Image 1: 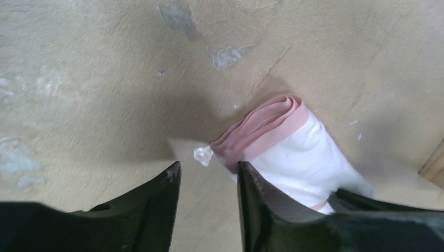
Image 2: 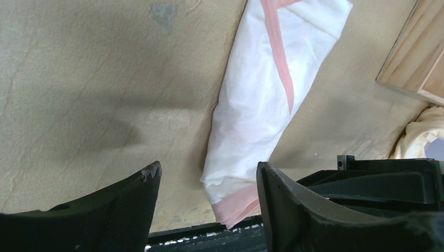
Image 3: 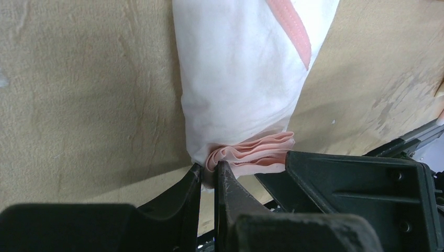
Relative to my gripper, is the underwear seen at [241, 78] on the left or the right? right
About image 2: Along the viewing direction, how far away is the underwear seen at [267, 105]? 18.5 centimeters
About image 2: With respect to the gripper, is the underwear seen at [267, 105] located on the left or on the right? right
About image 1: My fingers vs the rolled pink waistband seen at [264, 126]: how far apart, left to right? right 3.5 centimeters
